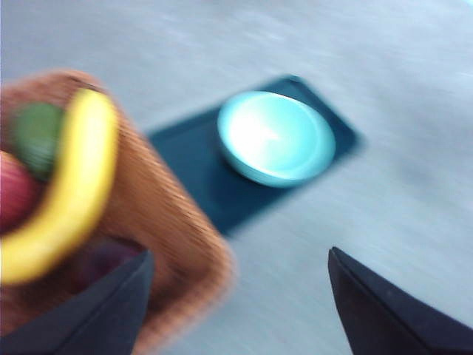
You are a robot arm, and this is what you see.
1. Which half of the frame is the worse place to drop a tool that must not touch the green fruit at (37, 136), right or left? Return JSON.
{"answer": "left"}
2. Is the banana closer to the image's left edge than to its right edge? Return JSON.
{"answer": "yes"}
